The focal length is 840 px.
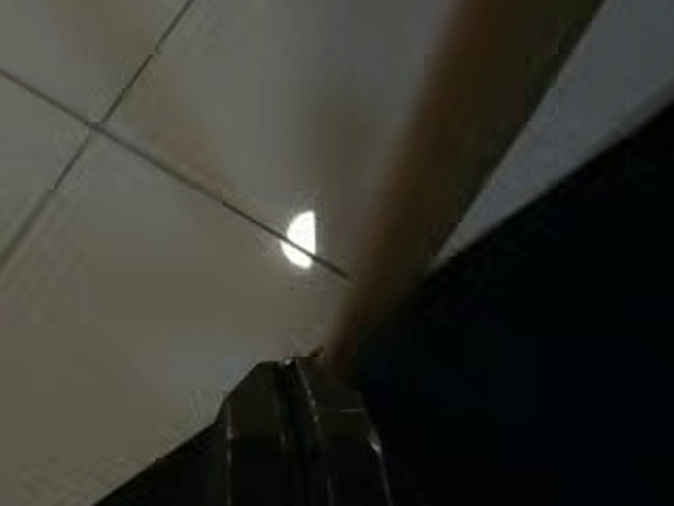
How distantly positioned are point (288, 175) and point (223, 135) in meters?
0.076

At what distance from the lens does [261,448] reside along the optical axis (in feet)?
0.277

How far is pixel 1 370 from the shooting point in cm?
72.6

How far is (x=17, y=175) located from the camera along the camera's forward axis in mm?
781

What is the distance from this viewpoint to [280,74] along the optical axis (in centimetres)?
81.4

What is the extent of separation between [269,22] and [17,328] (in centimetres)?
38.5

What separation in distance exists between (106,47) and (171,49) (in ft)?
0.222

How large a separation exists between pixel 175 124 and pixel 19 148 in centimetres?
15.4

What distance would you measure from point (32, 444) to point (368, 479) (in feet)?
2.272

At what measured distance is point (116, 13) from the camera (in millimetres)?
838

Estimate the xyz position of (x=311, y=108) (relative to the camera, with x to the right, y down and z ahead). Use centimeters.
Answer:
(-2.5, -13.6, 80.2)

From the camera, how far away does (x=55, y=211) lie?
774mm

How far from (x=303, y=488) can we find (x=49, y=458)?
2.242 ft

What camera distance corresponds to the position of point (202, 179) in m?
0.779

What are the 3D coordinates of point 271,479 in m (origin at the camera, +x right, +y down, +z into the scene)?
(-0.006, 0.022, 0.080)

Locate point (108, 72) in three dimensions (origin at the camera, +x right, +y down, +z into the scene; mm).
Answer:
(-228, -180, 818)

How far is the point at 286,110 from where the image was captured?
80.1cm

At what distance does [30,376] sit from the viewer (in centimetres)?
72.3
